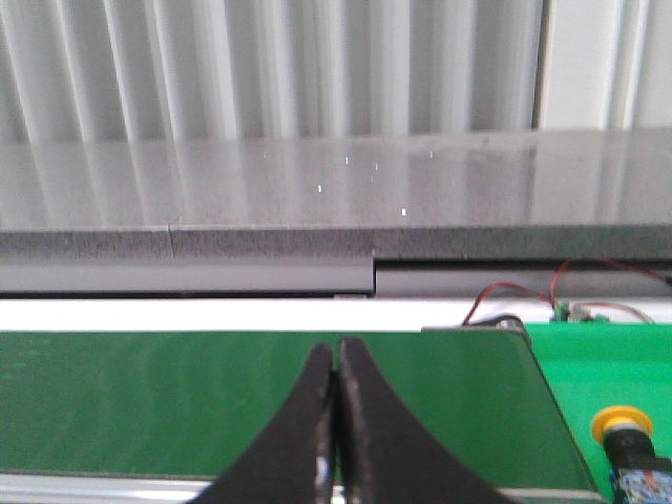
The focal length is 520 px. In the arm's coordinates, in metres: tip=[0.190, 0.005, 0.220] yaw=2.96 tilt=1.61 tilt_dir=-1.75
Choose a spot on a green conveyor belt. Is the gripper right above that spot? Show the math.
Green conveyor belt: pixel (156, 399)
Where the gripper would land: below the picture
Error right in the picture ≈ -0.126 m
Error up in the picture ≈ 0.182 m
Picture right, in the arm's axes = (cos(yaw), sin(yaw)) = (cos(2.96), sin(2.96)) = (-0.984, 0.181)
Picture up, in the arm's axes = (-sin(yaw), cos(yaw)) = (-0.181, -0.984)
Move = error right * picture right + error up * picture up = -0.126 * (-0.984, 0.181) + 0.182 * (-0.181, -0.984) = (0.091, -0.202) m
Target = tip + move = (0.190, 0.005) + (0.091, -0.202) = (0.281, -0.197) m
Distance to move = sqrt(0.091^2 + (-0.202)^2) = 0.222 m
Lined up (within 0.02 m)? 0.222 >= 0.02, so no
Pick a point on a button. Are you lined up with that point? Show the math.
Button: pixel (621, 417)
Where the gripper would land: below the picture
Error right in the picture ≈ 0.180 m
Error up in the picture ≈ 0.200 m
Picture right, in the arm's axes = (cos(yaw), sin(yaw)) = (cos(2.96), sin(2.96)) = (-0.984, 0.181)
Picture up, in the arm's axes = (-sin(yaw), cos(yaw)) = (-0.181, -0.984)
Move = error right * picture right + error up * picture up = 0.180 * (-0.984, 0.181) + 0.200 * (-0.181, -0.984) = (-0.213, -0.164) m
Target = tip + move = (0.190, 0.005) + (-0.213, -0.164) = (-0.023, -0.159) m
Distance to move = sqrt((-0.213)^2 + (-0.164)^2) = 0.269 m
Lined up (within 0.02 m)? 0.269 >= 0.02, so no
